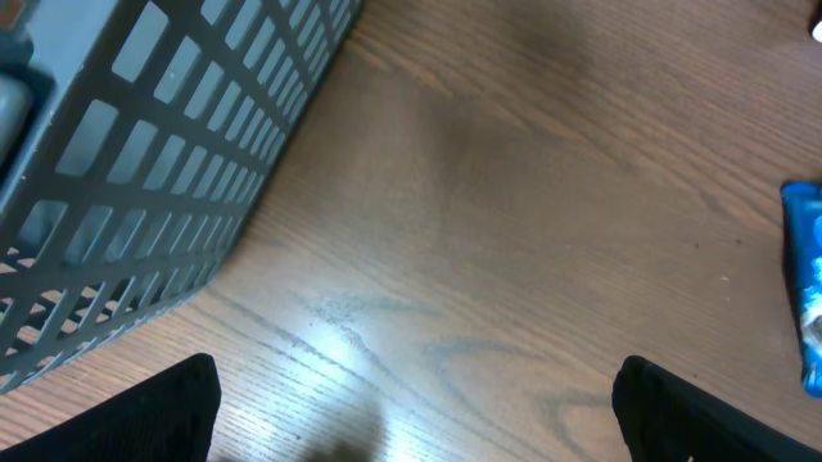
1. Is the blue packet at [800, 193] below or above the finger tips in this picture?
above
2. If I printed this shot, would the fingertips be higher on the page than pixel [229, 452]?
yes
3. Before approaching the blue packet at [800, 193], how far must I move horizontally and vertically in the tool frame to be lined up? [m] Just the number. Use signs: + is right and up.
(+0.348, -0.060)
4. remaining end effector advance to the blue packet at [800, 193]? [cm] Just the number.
27.9
